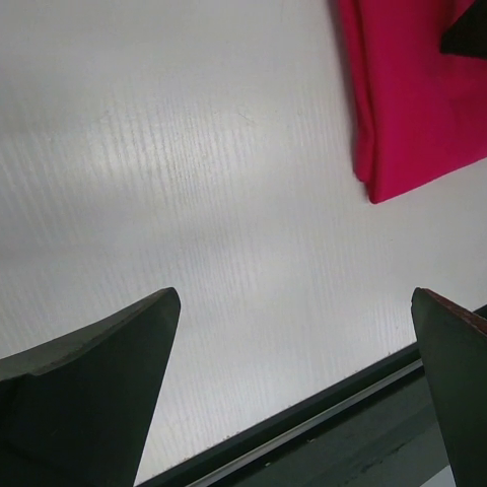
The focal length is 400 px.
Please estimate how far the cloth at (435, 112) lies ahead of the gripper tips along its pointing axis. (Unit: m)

The cloth at (435, 112): 0.181 m.

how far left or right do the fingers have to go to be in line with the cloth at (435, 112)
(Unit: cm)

Probably 10.3 cm right.

